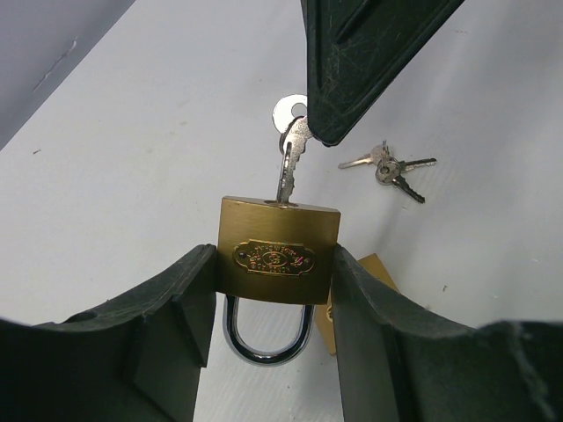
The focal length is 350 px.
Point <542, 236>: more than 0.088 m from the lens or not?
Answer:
Yes
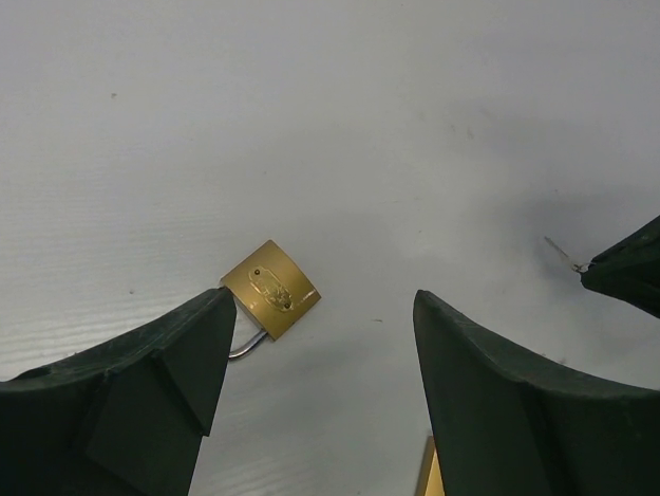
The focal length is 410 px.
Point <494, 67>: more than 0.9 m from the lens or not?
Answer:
No
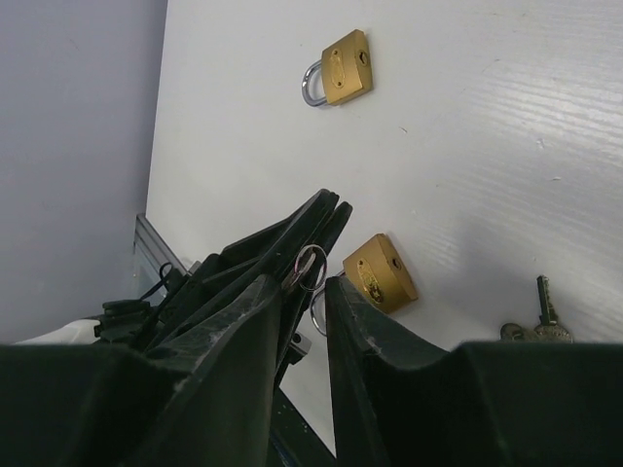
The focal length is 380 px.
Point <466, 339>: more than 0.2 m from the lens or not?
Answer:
Yes
